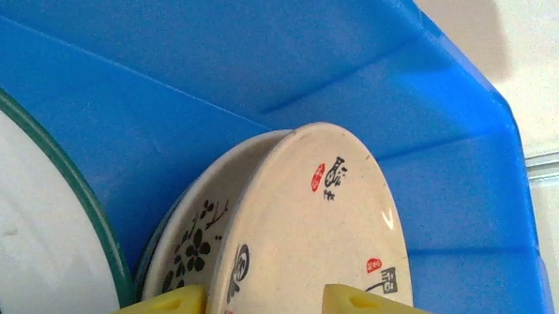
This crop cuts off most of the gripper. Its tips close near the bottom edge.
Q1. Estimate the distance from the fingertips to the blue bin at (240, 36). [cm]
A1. 8.7cm away.

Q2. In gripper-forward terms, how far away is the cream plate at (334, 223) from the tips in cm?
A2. Roughly 5.9cm ahead of the tips.

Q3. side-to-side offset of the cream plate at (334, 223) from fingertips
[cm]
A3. 2.9cm to the right.

